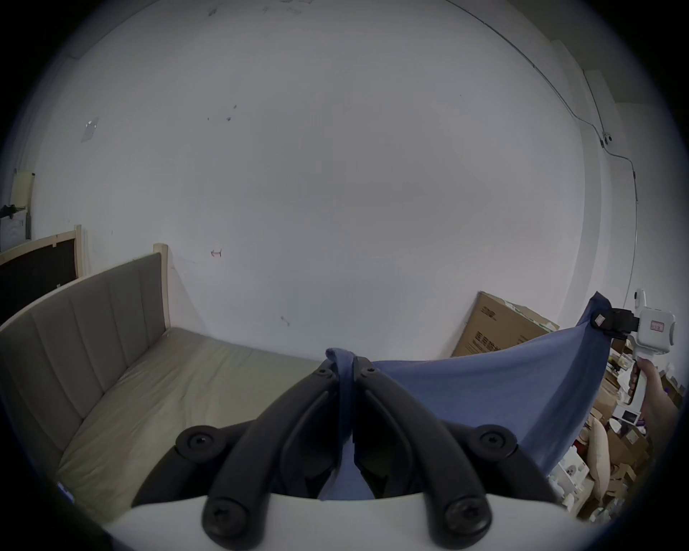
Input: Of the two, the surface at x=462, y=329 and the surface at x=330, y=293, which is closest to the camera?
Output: The surface at x=330, y=293.
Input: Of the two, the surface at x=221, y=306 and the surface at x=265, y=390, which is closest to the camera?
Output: The surface at x=265, y=390.
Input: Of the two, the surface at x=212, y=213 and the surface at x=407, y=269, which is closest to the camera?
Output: The surface at x=212, y=213.
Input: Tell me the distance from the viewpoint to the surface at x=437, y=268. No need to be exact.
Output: ~34 inches.
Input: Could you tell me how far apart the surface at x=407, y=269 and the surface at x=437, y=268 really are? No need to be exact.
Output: ~6 inches.
